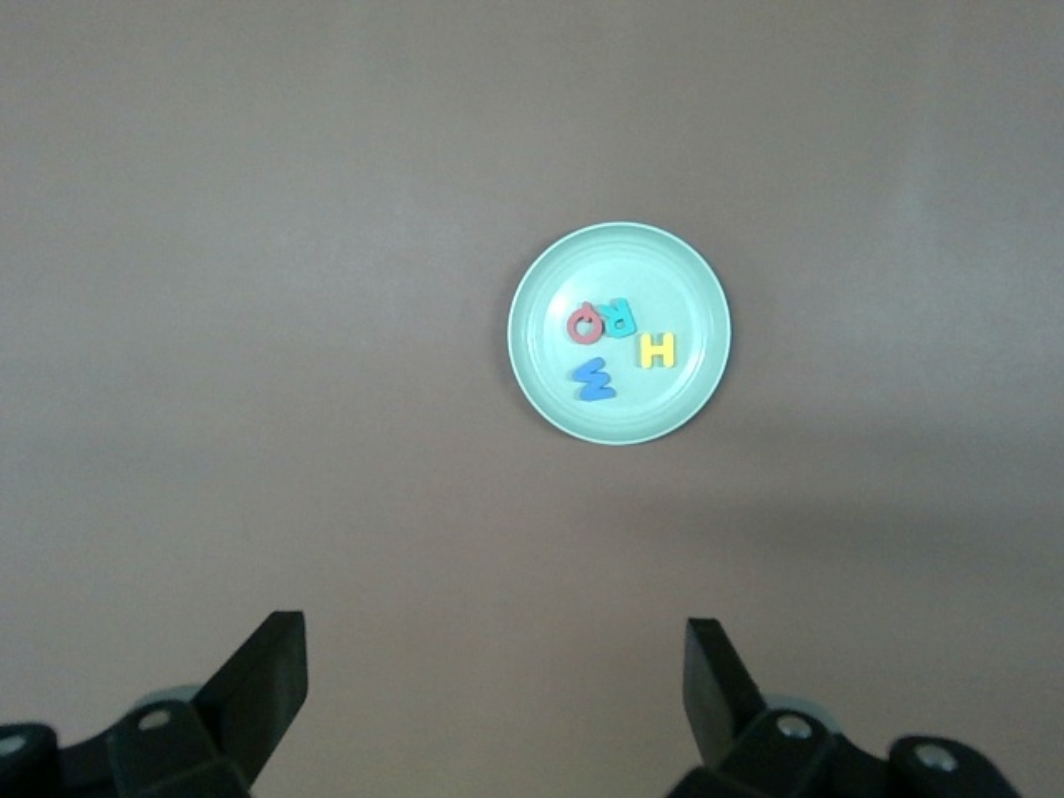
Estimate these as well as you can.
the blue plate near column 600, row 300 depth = 60.0 centimetres.
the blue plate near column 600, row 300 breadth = 19.9 centimetres.
